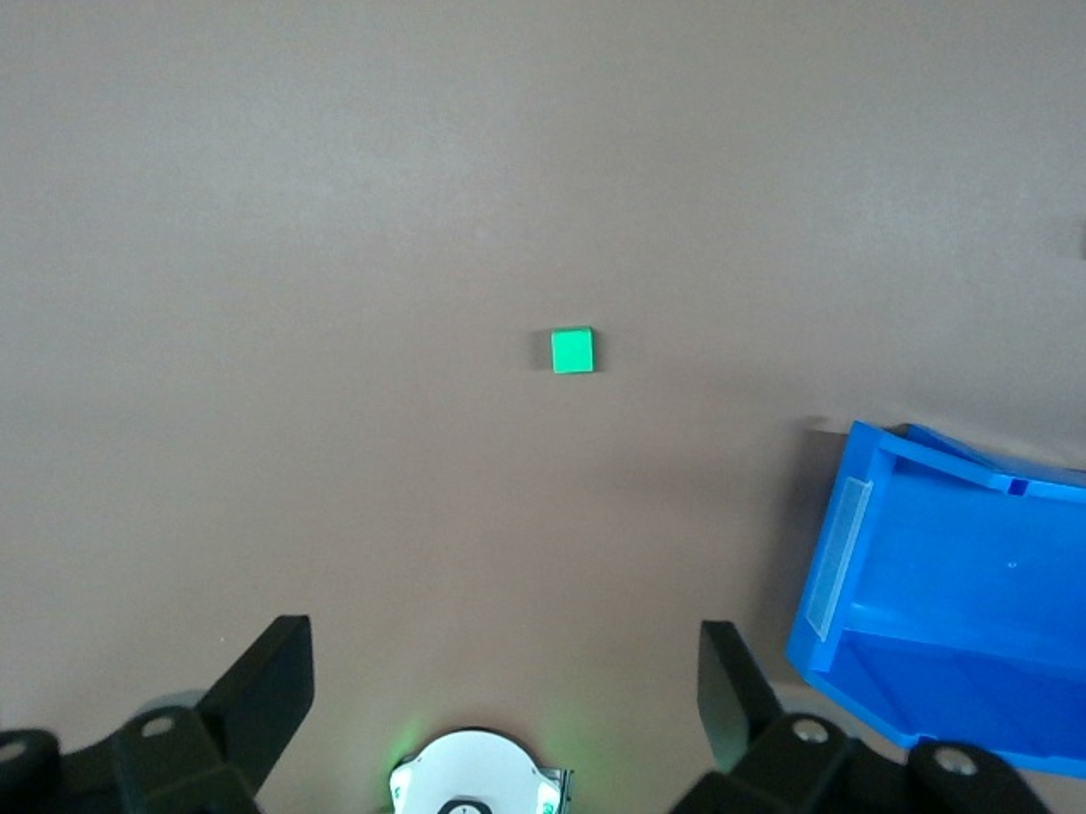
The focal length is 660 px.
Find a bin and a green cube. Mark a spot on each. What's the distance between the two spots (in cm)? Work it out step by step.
Bin: at (949, 630), depth ~ 65.2 cm
Green cube: at (572, 350), depth ~ 57.1 cm
Gap across the image ~ 46.7 cm
Depth gap = 65.2 - 57.1 = 8.1 cm
Total distance = sqrt(gap across the image**2 + depth gap**2) = sqrt(46.7**2 + 8.1**2) = 47.4 cm
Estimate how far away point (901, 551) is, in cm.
63.6
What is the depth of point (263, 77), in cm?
56.0
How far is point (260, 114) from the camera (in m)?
0.567
